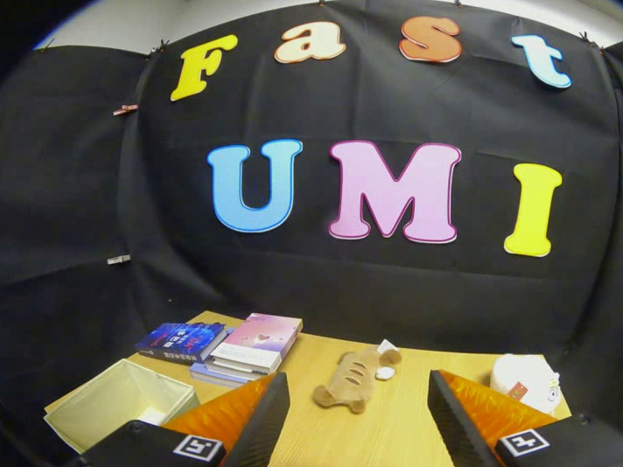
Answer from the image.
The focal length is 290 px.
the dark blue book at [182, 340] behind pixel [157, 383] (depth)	313 millimetres
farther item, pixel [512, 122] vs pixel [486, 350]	pixel [486, 350]
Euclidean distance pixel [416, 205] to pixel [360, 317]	425 millimetres
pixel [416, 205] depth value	734 millimetres
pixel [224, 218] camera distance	959 millimetres
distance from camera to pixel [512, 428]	59 millimetres
